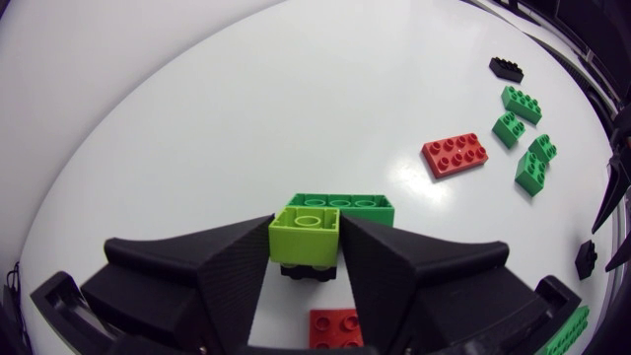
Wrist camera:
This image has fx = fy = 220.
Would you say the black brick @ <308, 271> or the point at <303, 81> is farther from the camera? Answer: Looks like the point at <303, 81>.
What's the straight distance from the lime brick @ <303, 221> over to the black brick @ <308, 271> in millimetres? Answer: Roughly 31 millimetres in a straight line.
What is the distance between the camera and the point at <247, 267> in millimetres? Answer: Roughly 68 millimetres from the viewpoint.
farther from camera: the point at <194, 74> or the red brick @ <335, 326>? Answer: My answer is the point at <194, 74>.
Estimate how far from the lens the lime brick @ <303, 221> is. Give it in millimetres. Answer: About 113 millimetres from the camera.
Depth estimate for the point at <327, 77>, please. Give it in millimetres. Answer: Its depth is about 251 millimetres.
